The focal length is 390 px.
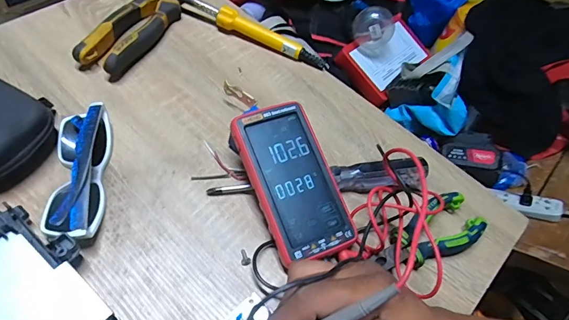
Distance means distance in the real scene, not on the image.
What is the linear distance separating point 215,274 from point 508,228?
0.303m

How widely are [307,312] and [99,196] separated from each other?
0.228m

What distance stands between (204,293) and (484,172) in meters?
0.622

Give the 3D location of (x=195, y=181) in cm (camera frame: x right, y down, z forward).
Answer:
(-9.0, 2.2, 38.3)

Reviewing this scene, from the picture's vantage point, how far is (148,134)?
1.330ft

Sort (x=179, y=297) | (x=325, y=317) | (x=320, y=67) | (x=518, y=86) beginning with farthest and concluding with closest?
1. (x=518, y=86)
2. (x=320, y=67)
3. (x=179, y=297)
4. (x=325, y=317)

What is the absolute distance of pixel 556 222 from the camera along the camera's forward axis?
2.390 ft

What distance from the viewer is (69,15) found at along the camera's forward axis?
489mm

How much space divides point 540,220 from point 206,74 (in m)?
0.673

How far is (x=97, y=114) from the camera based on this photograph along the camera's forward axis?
0.372m

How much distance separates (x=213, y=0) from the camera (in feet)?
1.836

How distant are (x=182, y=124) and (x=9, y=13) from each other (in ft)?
1.797

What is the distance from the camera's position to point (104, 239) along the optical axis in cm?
33.5

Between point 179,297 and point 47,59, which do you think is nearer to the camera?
point 179,297

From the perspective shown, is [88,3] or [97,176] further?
[88,3]

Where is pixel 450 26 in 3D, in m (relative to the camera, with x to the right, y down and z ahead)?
(0.399, -0.322, 0.958)

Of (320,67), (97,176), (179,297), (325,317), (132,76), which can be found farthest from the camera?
(320,67)

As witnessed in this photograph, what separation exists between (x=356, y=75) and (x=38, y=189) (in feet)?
2.427

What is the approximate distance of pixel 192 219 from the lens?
361mm

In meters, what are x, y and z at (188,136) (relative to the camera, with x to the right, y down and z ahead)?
(-0.104, -0.025, 0.413)

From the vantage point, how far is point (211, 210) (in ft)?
1.211

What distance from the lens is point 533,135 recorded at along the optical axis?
2.872ft
